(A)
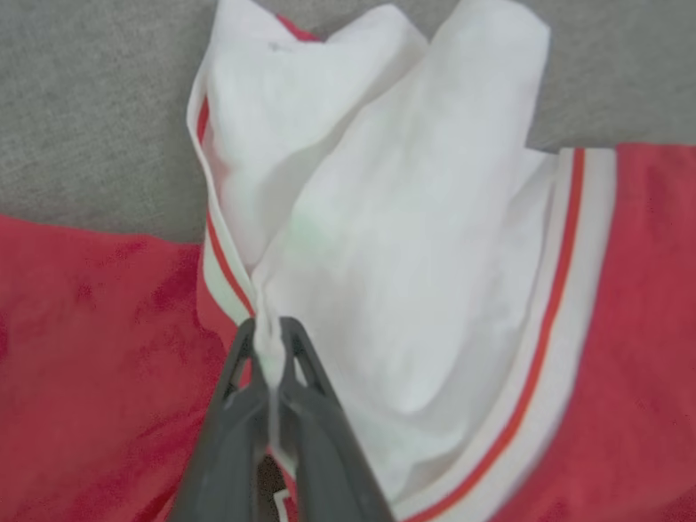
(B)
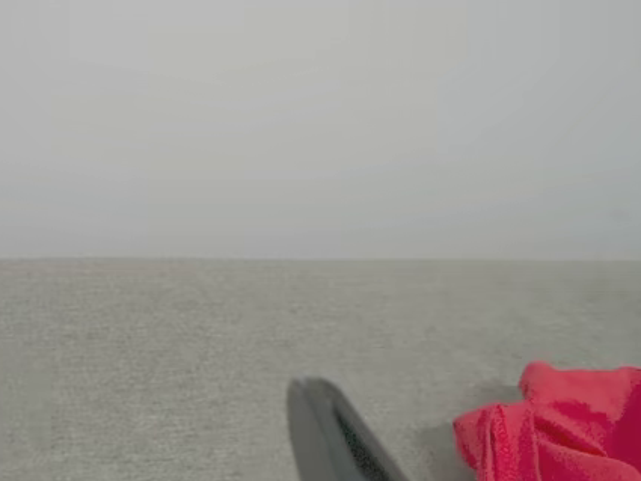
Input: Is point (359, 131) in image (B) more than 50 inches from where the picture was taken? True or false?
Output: false
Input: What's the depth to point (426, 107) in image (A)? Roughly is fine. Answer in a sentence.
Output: The distance from the camera to point (426, 107) in image (A) is 5 inches.
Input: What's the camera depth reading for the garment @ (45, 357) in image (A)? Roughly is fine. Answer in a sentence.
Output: Looking through the camera, the garment @ (45, 357) in image (A) is about 5 inches away.
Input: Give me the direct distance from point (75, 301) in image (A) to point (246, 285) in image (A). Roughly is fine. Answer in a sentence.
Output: The distance of point (75, 301) in image (A) from point (246, 285) in image (A) is about 2 inches.
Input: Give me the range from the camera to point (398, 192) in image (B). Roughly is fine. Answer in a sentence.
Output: Point (398, 192) in image (B) sits 26 inches from the camera.
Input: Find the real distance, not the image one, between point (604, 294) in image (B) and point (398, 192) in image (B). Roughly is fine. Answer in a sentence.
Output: The real-world distance between point (604, 294) in image (B) and point (398, 192) in image (B) is approximately 9 inches.
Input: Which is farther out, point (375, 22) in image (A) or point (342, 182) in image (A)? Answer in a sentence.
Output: Depth comparison of point (375, 22) in image (A) and point (342, 182) in image (A): the farther is point (375, 22) in image (A).
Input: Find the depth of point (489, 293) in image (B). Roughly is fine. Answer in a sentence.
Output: The estimated depth of point (489, 293) in image (B) from the camera is 18 inches.
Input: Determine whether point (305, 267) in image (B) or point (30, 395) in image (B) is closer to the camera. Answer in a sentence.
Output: Checking point (305, 267) in image (B) against point (30, 395) in image (B), the one with less depth is point (30, 395) in image (B).
